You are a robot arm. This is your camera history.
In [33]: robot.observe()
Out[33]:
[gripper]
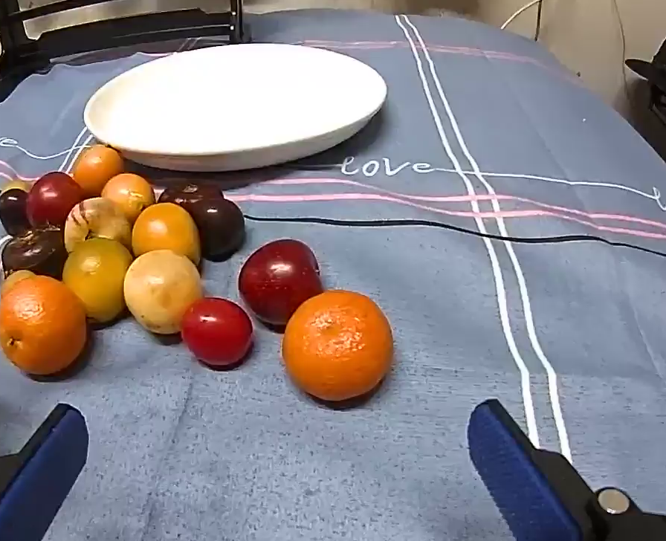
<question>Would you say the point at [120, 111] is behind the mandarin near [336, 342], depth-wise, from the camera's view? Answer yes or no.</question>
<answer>yes</answer>
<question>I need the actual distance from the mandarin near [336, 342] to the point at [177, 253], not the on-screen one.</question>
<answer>approx. 88 millimeters</answer>
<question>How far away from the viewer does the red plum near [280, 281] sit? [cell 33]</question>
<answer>approx. 196 millimeters</answer>
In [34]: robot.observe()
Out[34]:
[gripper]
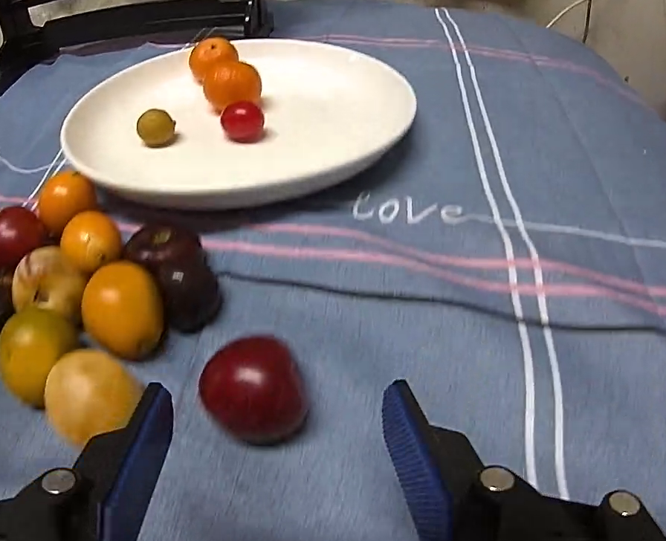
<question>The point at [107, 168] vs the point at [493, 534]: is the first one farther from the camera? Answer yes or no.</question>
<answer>yes</answer>
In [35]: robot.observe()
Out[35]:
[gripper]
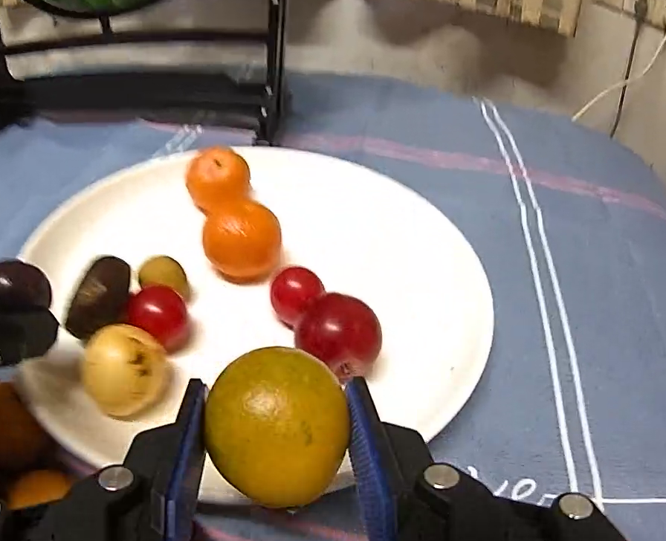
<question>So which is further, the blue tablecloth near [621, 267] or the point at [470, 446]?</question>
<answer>the blue tablecloth near [621, 267]</answer>
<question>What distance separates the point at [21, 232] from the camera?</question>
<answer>approx. 269 millimeters</answer>
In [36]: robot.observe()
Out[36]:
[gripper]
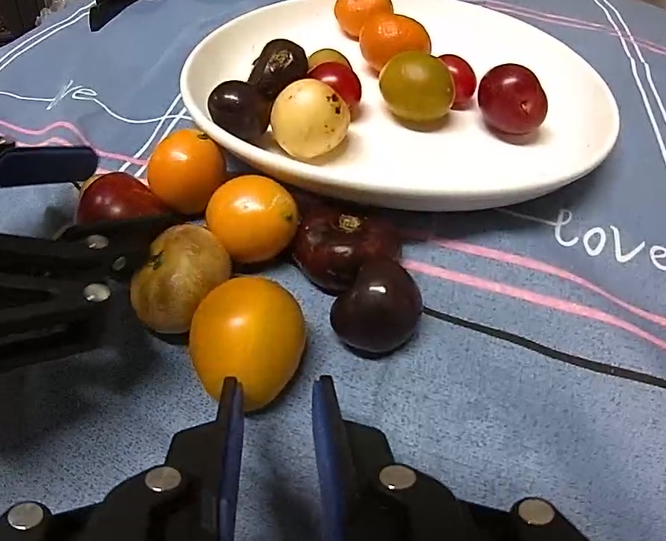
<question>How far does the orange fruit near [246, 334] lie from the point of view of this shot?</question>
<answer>approx. 131 millimeters</answer>
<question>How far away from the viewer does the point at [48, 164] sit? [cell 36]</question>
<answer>approx. 169 millimeters</answer>
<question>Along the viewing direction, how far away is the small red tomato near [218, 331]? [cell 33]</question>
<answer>approx. 182 millimeters</answer>
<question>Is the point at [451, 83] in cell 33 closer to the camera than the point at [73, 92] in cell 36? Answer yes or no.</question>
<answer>no</answer>
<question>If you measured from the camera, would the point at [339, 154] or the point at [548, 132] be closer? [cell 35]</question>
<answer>the point at [339, 154]</answer>
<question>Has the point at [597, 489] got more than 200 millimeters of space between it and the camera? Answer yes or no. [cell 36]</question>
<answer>no</answer>
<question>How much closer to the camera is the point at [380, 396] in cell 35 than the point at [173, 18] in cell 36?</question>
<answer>178 millimeters</answer>
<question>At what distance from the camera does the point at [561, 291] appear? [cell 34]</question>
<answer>approx. 204 millimeters</answer>
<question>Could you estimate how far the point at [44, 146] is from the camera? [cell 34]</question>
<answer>approx. 314 millimeters</answer>
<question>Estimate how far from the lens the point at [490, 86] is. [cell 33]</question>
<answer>approx. 425 millimeters</answer>
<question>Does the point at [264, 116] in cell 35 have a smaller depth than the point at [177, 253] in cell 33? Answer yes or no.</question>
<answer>no</answer>
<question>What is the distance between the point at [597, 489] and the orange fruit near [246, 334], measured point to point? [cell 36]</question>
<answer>approx. 125 millimeters</answer>
